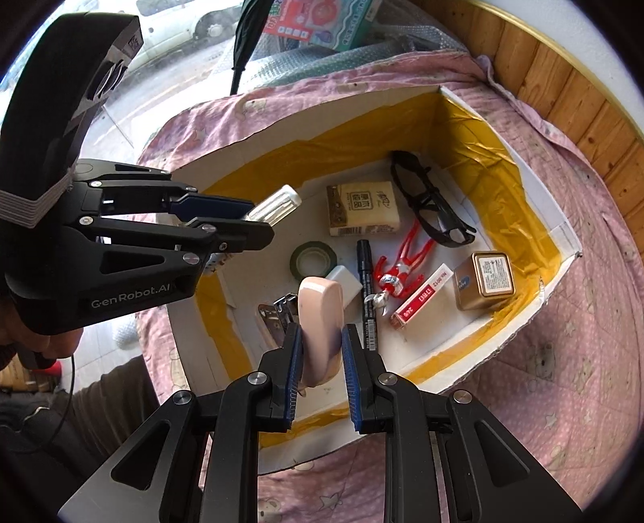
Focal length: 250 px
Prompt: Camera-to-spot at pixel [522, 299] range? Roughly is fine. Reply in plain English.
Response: The distance from the camera to the spot at pixel [522, 299] comes out to 6 in.

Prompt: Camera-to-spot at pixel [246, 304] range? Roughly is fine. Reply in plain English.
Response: The distance from the camera to the spot at pixel [246, 304] comes out to 10 in.

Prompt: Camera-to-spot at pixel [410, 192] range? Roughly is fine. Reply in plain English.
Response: The distance from the camera to the spot at pixel [410, 192] comes out to 10 in.

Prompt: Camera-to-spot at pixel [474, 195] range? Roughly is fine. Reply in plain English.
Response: The distance from the camera to the spot at pixel [474, 195] comes out to 9 in.

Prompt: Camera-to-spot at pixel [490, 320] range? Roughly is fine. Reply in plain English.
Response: The distance from the camera to the spot at pixel [490, 320] comes out to 7 in.

